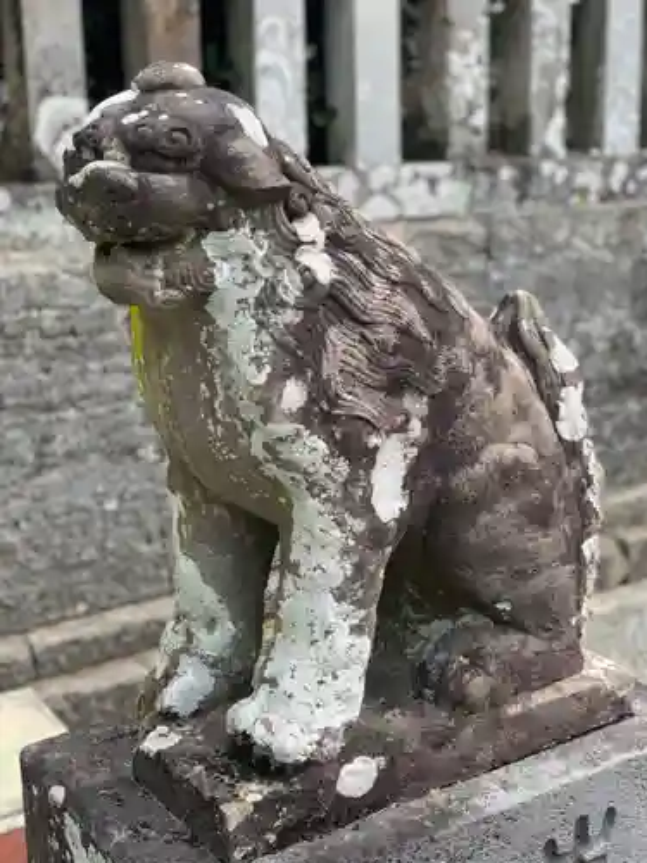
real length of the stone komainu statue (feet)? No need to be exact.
About 2ft

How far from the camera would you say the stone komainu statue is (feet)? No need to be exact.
About 6ft

